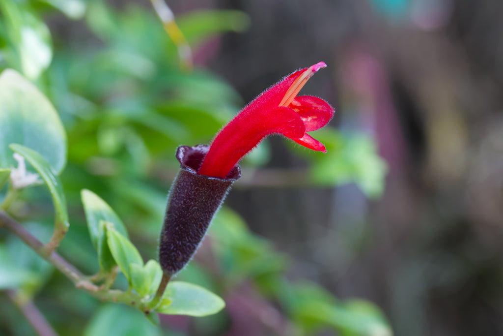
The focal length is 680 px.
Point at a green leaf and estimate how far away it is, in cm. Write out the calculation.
Position in the image: (47, 181)
Edge pixels: (16, 143), (69, 225)
Apparent size = sqrt((69 - 16)**2 + (225 - 143)**2) = 98 px
Physical size ~ 2.0 cm
Distance from the camera = focal length * physical size / apparent size = 680 * 2.0 / 98 = 13.9 cm
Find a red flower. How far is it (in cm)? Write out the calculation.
Position in the image: (270, 121)
Edge pixels: (197, 171), (325, 66)
Apparent size = sqrt((325 - 197)**2 + (171 - 66)**2) = 166 px
Physical size ~ 3.4 cm
Distance from the camera = focal length * physical size / apparent size = 680 * 3.4 / 166 = 13.9 cm
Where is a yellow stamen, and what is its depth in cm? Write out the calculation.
Position in the image: (300, 83)
Edge pixels: (279, 106), (320, 62)
Apparent size = sqrt((320 - 279)**2 + (106 - 62)**2) = 60 px
Physical size ~ 1.2 cm
Distance from the camera = focal length * physical size / apparent size = 680 * 1.2 / 60 = 13.6 cm
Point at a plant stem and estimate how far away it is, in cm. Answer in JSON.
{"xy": [159, 292], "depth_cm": 13.7}
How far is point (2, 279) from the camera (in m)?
0.174
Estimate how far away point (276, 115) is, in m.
0.136
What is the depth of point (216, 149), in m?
0.136
